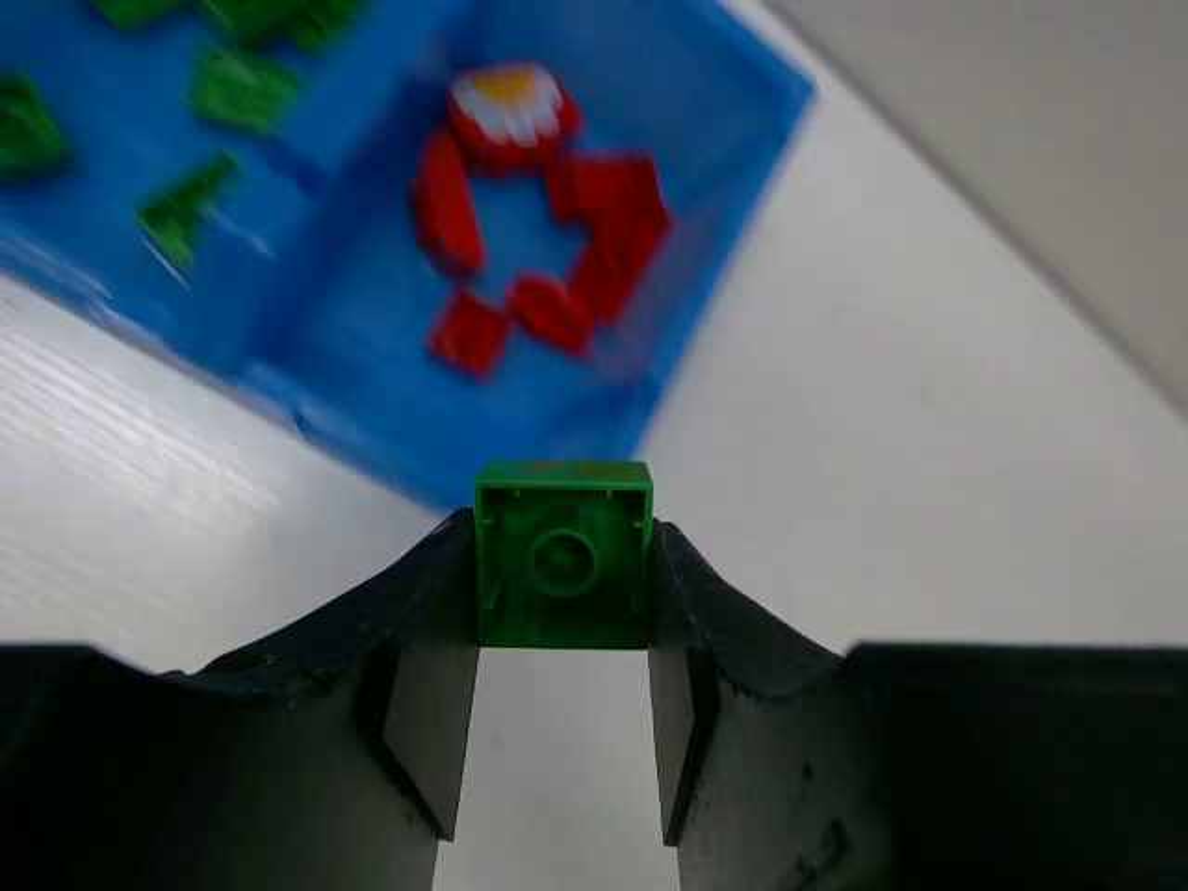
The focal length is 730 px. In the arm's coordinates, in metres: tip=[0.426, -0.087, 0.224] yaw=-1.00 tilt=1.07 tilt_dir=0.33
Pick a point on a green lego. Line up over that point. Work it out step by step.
Green lego: pixel (563, 528)
Spot straight below the gripper: (564, 533)
Gap right in the picture ≈ -0.007 m
Gap up in the picture ≈ 0.001 m
Picture right, in the arm's axes = (cos(yaw), sin(yaw)) = (cos(-1.00), sin(-1.00)) = (0.540, -0.841)
Picture up, in the arm's axes = (-sin(yaw), cos(yaw)) = (0.841, 0.540)
Move = gap right × picture right + gap up × picture up = -0.007 × (0.540, -0.841) + 0.001 × (0.841, 0.540) = (-0.003, 0.006) m
New position = tip + move = (0.426, -0.087) + (-0.003, 0.006) = (0.423, -0.081) m
Distance to move = √((-0.003)² + 0.006²) = 0.007 m
Already lined up (within 0.02 m)? 0.007 < 0.02, so yes
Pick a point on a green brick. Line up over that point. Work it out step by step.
Green brick: pixel (245, 91)
Spot straight below the gripper: (564, 533)
Gap right in the picture ≈ -0.080 m
Gap up in the picture ≈ 0.199 m
Picture right, in the arm's axes = (cos(yaw), sin(yaw)) = (cos(-1.00), sin(-1.00)) = (0.540, -0.841)
Picture up, in the arm's axes = (-sin(yaw), cos(yaw)) = (0.841, 0.540)
Move = gap right × picture right + gap up × picture up = -0.080 × (0.540, -0.841) + 0.199 × (0.841, 0.540) = (0.124, 0.175) m
New position = tip + move = (0.426, -0.087) + (0.124, 0.175) = (0.550, 0.088) m
Distance to move = √(0.124² + 0.175²) = 0.214 m
Already lined up (within 0.02 m)? 0.214 ≥ 0.02, so no
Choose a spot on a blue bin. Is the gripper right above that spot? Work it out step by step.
Blue bin: pixel (307, 307)
Spot straight below the gripper: (564, 533)
Gap right in the picture ≈ -0.048 m
Gap up in the picture ≈ 0.106 m
Picture right, in the arm's axes = (cos(yaw), sin(yaw)) = (cos(-1.00), sin(-1.00)) = (0.540, -0.841)
Picture up, in the arm's axes = (-sin(yaw), cos(yaw)) = (0.841, 0.540)
Move = gap right × picture right + gap up × picture up = -0.048 × (0.540, -0.841) + 0.106 × (0.841, 0.540) = (0.063, 0.098) m
New position = tip + move = (0.426, -0.087) + (0.063, 0.098) = (0.489, 0.011) m
Distance to move = √(0.063² + 0.098²) = 0.117 m
Lined up (within 0.02 m)? 0.117 ≥ 0.02, so no
